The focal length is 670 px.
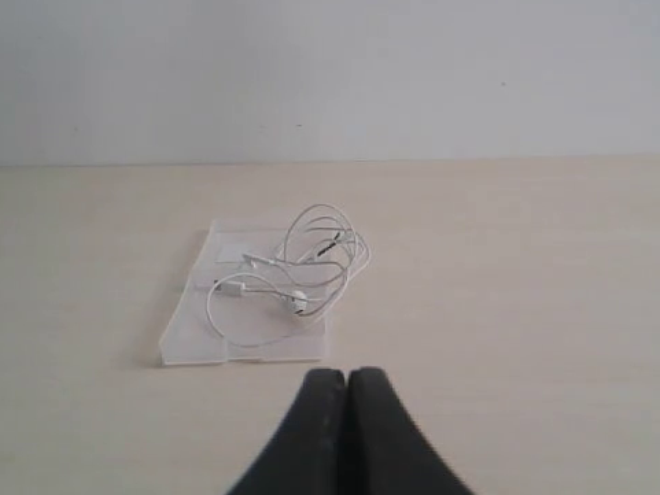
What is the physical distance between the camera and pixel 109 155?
0.772 meters

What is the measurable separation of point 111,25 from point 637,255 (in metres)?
0.541

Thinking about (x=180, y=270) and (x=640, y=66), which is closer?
(x=180, y=270)

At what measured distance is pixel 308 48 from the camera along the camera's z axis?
2.210ft

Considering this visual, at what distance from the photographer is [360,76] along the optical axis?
0.682 meters

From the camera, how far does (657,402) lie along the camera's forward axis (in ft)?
1.277

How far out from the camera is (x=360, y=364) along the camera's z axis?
43.8 centimetres

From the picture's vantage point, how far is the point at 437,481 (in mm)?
81

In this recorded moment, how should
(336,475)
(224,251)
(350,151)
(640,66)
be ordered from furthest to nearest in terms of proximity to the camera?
1. (350,151)
2. (640,66)
3. (224,251)
4. (336,475)

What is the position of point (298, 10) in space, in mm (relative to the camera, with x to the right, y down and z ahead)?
(-31, -231, 655)

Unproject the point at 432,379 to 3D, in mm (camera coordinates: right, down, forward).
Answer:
(64, 81, 420)

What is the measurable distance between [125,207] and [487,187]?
35.6 cm

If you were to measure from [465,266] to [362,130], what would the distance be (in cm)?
24.2

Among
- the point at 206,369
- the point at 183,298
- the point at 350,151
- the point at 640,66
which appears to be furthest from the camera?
the point at 350,151

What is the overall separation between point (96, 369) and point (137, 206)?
0.250 m

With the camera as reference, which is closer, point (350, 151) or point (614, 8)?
point (614, 8)

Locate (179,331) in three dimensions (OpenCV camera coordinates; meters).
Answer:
(-0.107, 0.059, 0.485)

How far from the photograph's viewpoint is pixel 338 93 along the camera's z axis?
0.695 meters

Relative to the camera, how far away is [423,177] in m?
0.681

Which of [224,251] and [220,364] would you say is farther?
[224,251]

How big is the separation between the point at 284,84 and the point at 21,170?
1.062ft

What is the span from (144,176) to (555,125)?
1.433 feet

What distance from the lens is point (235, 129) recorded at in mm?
733
